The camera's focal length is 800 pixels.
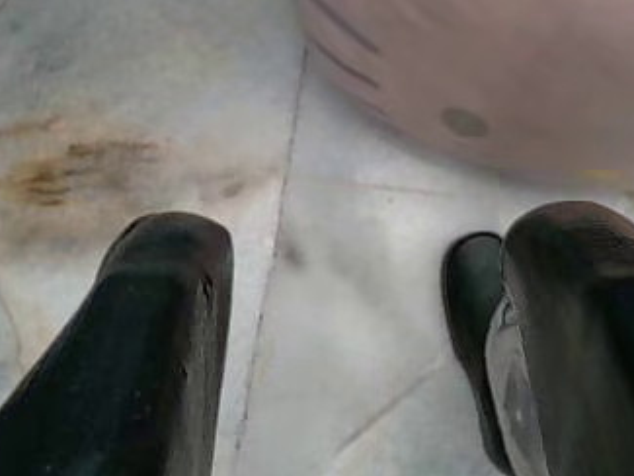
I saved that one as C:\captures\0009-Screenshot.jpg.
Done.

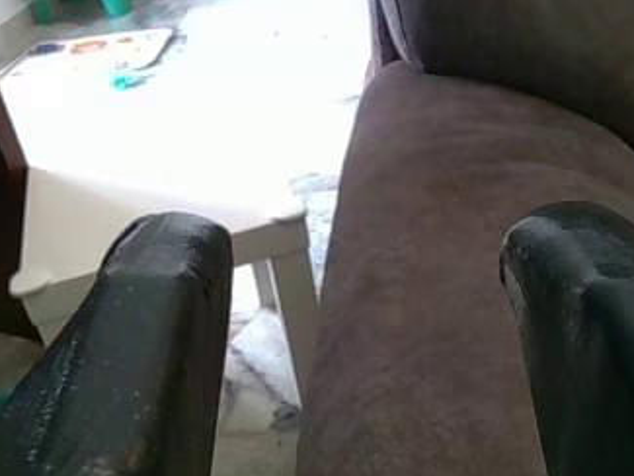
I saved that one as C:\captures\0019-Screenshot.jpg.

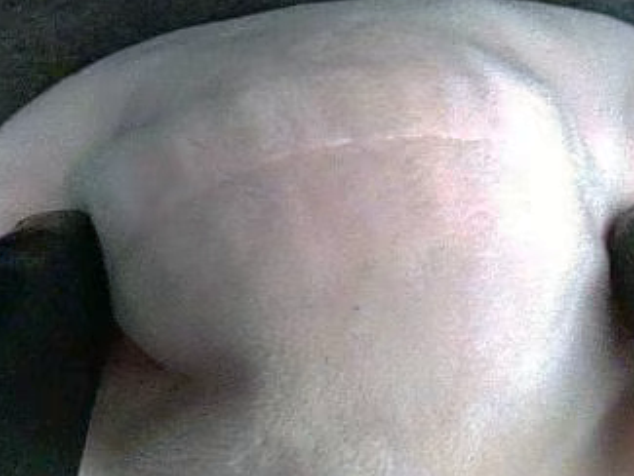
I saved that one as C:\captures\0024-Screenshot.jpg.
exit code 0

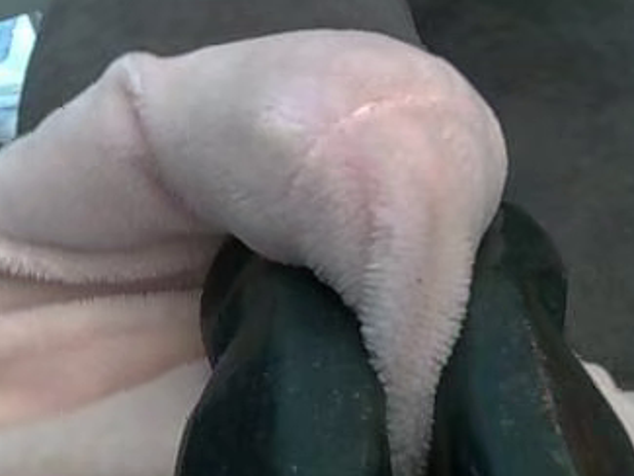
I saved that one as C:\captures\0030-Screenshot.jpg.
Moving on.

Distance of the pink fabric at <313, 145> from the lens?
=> 2.6 inches
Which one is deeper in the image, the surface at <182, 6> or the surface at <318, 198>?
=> The surface at <182, 6>
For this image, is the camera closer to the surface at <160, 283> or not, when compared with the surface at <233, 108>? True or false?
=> False
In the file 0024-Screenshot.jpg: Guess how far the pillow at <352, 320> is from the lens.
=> 2.9 inches
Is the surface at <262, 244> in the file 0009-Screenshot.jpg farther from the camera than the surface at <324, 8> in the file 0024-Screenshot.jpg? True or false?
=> True
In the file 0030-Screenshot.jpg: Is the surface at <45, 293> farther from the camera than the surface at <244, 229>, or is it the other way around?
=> The surface at <45, 293>
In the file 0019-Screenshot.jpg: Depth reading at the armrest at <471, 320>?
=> 15.6 inches
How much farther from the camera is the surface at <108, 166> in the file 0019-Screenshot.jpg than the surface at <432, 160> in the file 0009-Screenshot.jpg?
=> 17.9 inches
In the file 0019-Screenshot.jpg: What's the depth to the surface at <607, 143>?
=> 24.6 inches
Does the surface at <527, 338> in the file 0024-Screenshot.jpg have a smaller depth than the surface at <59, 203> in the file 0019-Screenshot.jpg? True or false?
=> True
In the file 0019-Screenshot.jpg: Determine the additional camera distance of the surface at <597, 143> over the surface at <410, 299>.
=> 7.6 inches
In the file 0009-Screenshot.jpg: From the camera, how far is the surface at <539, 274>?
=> 3.7 inches
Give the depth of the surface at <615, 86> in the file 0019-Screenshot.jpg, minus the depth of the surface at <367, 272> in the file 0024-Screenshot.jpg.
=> 22.0 inches
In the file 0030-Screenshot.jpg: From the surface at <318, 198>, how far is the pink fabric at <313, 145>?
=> 0.2 inches
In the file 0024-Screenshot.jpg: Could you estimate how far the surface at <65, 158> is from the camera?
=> 3.7 inches
